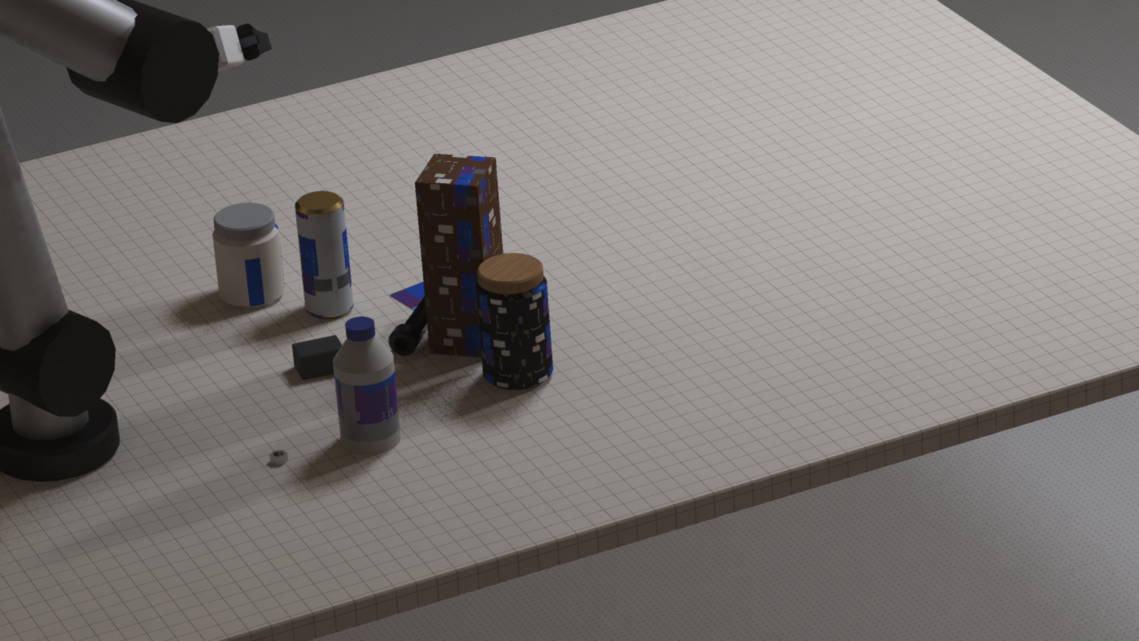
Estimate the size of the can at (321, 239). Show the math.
Real size ≈ 14.1 cm
Edges: (317, 191), (330, 318)
Size in the image = √((330 - 317)² + (318 - 191)²) = 128 px
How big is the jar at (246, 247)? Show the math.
Real size ≈ 11.5 cm
Edges: (242, 203), (253, 308)
Size in the image = √((253 - 242)² + (308 - 203)²) = 106 px
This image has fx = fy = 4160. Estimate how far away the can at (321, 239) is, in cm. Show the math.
Depth = focal length · real size / size in the image = 4160 · 14.1 / 128 = 458.2 cm
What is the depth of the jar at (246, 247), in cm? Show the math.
Depth = focal length · real size / size in the image = 4160 · 11.5 / 106 = 451.3 cm
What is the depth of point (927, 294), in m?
4.509
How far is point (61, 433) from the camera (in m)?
4.272
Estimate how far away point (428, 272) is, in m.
4.410
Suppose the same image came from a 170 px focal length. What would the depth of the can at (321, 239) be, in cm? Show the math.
Depth = focal length · real size / size in the image = 170 · 14.1 / 128 = 18.7 cm
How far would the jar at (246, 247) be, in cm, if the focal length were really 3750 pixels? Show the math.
Depth = focal length · real size / size in the image = 3750 · 11.5 / 106 = 406.8 cm
